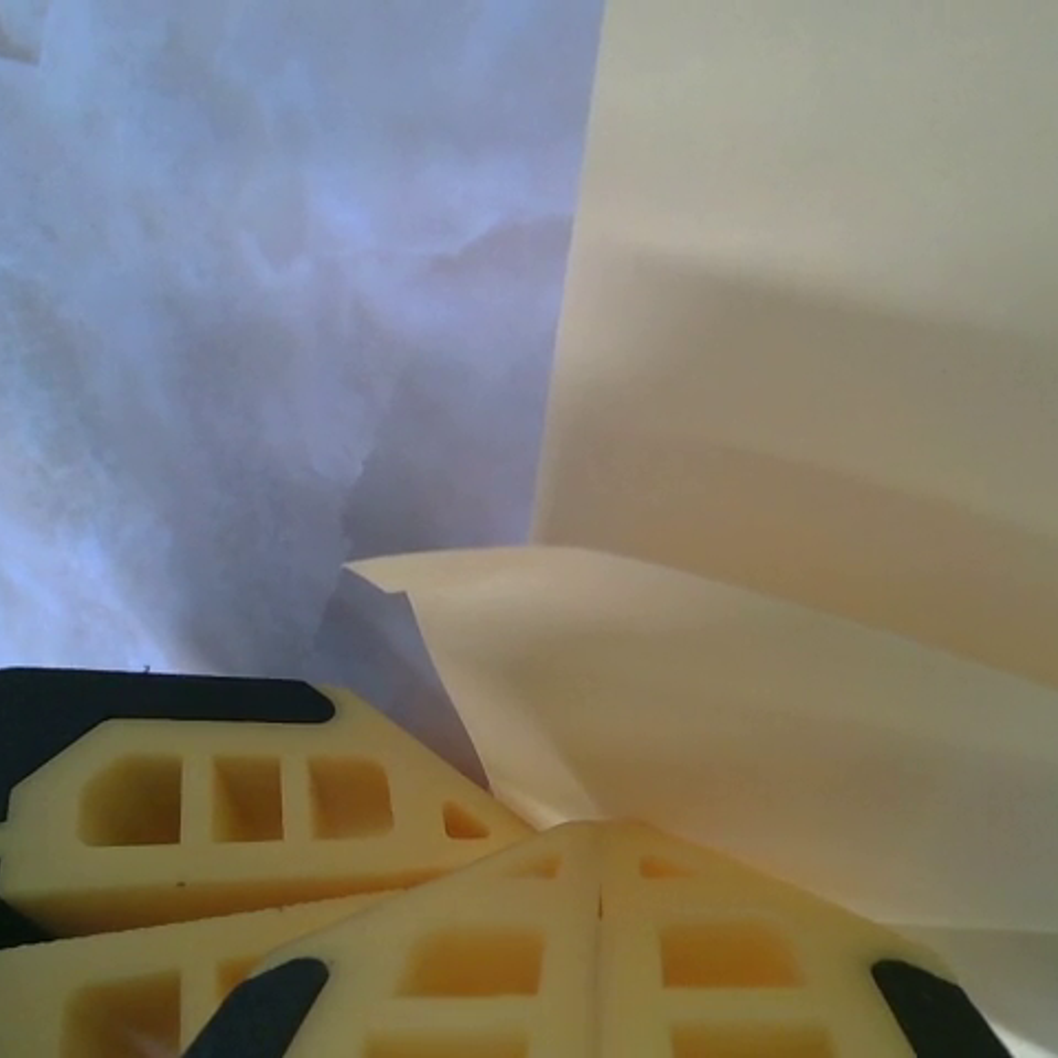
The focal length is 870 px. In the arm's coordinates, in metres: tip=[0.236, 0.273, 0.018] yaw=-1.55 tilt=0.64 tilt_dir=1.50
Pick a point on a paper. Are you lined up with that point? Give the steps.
Paper: at (931, 362)
Spot straight below the gripper: (639, 833)
Gap right in the picture ≈ 0.024 m
Gap up in the picture ≈ 0.056 m
Picture right, in the arm's axes = (cos(yaw), sin(yaw)) = (cos(-1.55), sin(-1.55)) = (0.021, -1.000)
Picture up, in the arm's axes = (-sin(yaw), cos(yaw)) = (1.000, 0.021)
Move = gap right × picture right + gap up × picture up = 0.024 × (0.021, -1.000) + 0.056 × (1.000, 0.021) = (0.057, -0.023) m
Target = tip + move = (0.236, 0.273) + (0.057, -0.023) = (0.293, 0.250) m
Distance to move = √(0.057² + (-0.023)²) = 0.061 m
Lined up (within 0.02 m)? 0.061 ≥ 0.02, so no
